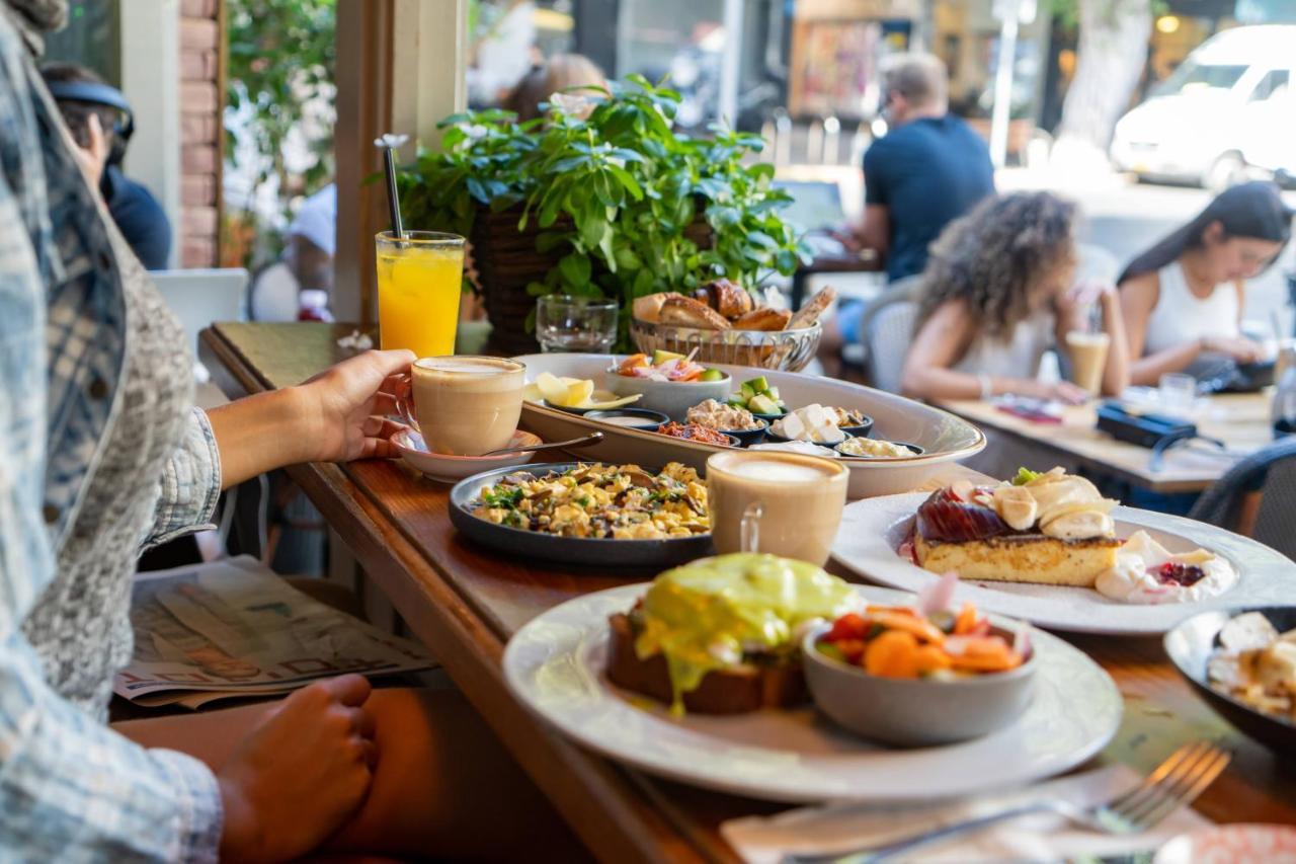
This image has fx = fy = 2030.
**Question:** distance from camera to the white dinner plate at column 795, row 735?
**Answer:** 100.2 cm.

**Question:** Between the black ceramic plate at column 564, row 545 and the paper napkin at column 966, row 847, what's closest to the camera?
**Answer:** The paper napkin.

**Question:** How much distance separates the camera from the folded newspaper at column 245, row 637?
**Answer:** 160.3 cm.

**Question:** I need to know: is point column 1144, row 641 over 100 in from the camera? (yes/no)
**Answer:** No.

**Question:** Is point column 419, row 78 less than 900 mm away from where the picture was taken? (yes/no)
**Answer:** No.

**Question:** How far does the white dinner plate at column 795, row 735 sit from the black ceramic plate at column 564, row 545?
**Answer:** 26.1 cm.

